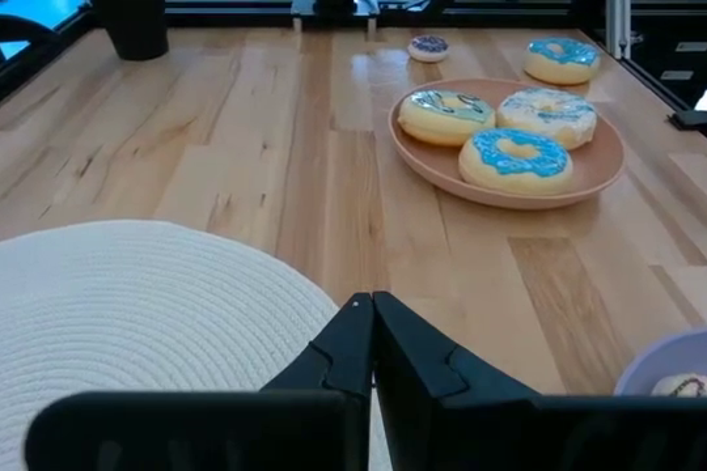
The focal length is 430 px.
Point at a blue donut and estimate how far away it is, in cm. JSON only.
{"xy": [549, 164], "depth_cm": 30.3}
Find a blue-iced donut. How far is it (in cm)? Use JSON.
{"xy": [513, 161], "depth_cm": 30.3}
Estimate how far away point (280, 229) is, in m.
0.310
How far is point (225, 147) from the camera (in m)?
0.391
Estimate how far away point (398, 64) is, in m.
0.520
